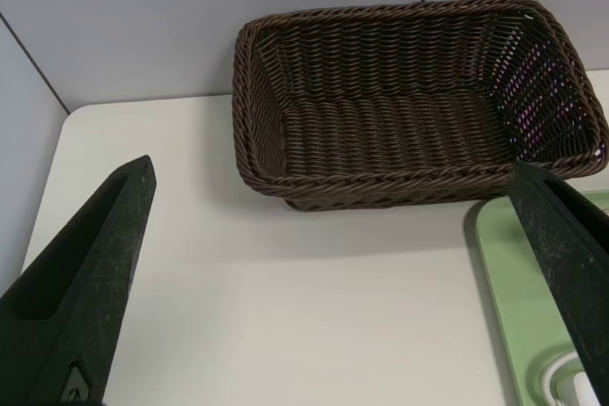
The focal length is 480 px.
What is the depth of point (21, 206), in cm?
47.7
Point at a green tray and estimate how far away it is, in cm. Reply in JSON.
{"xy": [535, 334], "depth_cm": 38.8}
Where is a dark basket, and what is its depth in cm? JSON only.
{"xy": [396, 96], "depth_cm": 52.6}
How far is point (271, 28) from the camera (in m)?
0.461
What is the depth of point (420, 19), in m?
0.461
